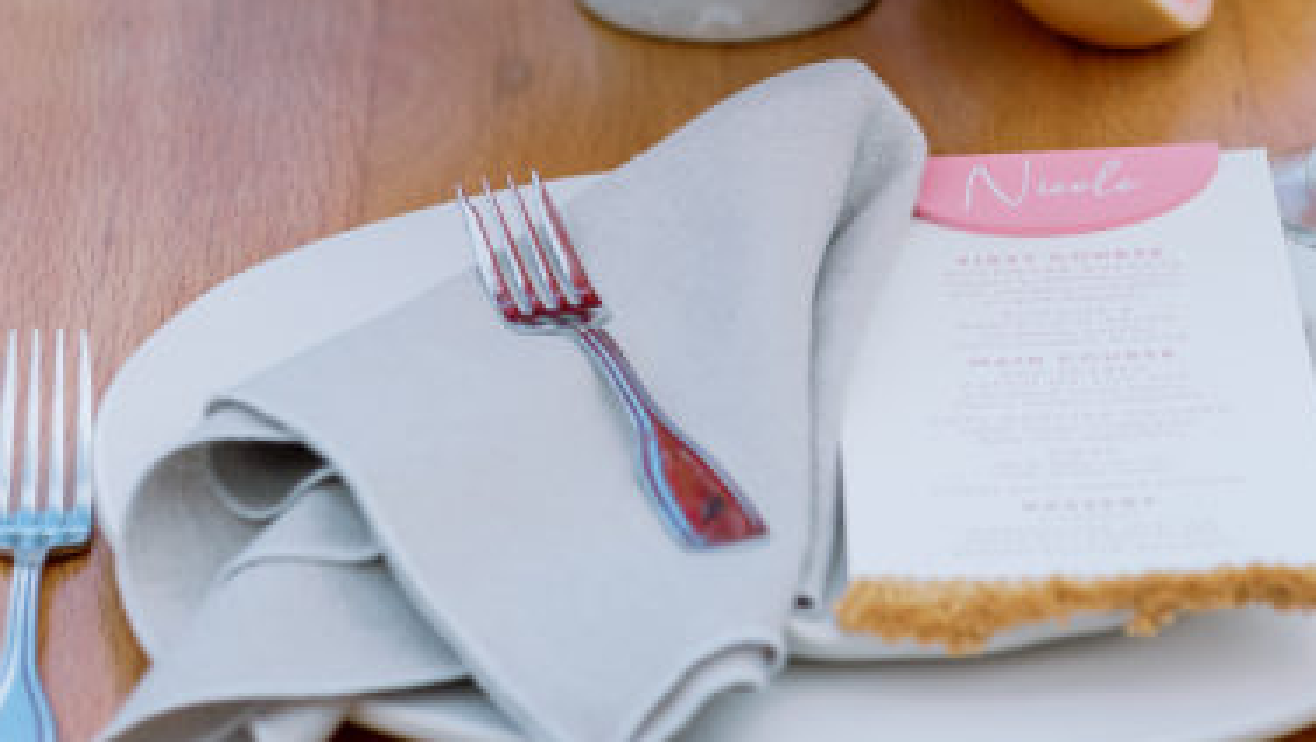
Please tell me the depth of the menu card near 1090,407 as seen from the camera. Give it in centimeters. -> 125.0 centimeters
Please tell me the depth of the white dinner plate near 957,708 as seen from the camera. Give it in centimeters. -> 119.2 centimeters
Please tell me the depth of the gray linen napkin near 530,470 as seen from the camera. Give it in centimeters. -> 123.4 centimeters
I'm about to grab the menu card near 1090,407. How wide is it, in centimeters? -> 10.8 centimeters
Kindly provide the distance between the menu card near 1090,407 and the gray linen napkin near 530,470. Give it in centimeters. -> 11.6 centimeters
